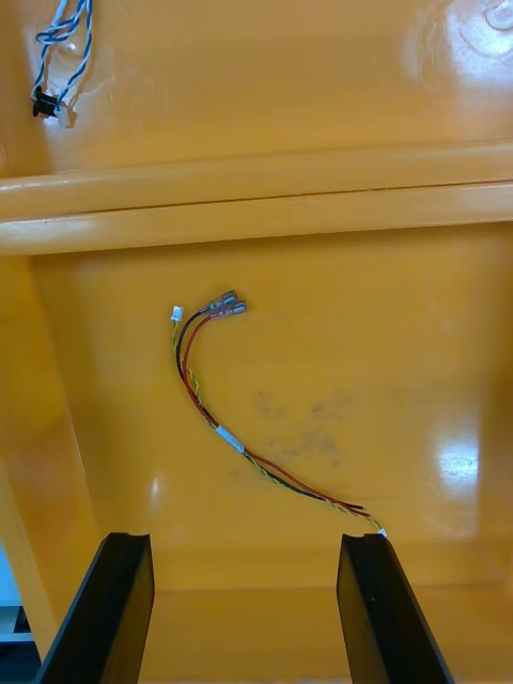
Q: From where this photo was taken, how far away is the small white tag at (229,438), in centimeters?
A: Depth: 27.4 centimeters.
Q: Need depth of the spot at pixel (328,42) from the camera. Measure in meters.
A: Maybe 0.200 meters.
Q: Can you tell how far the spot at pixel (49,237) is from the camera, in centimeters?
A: Estimated at 17.2 centimeters.
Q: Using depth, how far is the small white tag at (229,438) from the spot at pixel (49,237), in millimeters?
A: Somewhere around 162 millimeters.
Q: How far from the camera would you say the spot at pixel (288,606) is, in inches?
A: Somewhere near 12.2 inches.
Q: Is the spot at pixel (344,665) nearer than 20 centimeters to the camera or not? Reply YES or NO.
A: NO
